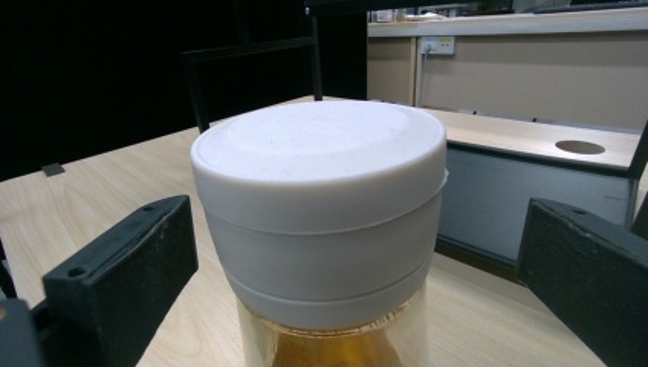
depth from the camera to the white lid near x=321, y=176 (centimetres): 6
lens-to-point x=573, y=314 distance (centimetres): 7
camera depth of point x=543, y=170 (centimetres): 35
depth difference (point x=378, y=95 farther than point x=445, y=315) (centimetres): 183
